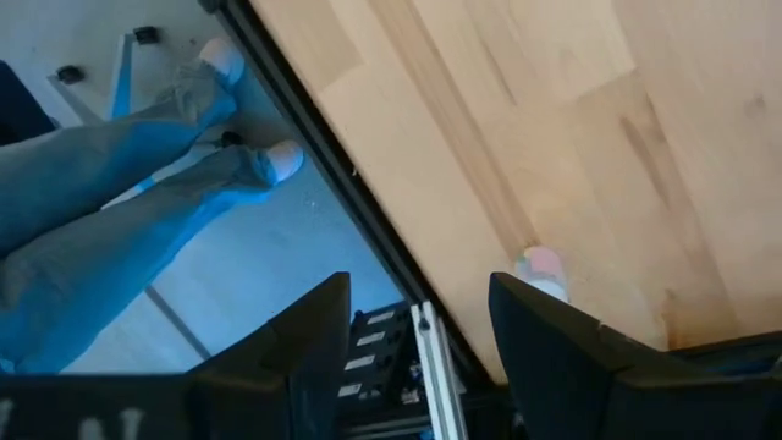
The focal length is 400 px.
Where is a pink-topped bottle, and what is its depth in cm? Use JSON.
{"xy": [538, 268], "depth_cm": 27.5}
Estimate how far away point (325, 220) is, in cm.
138.4
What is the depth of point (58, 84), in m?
1.329
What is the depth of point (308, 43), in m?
0.276
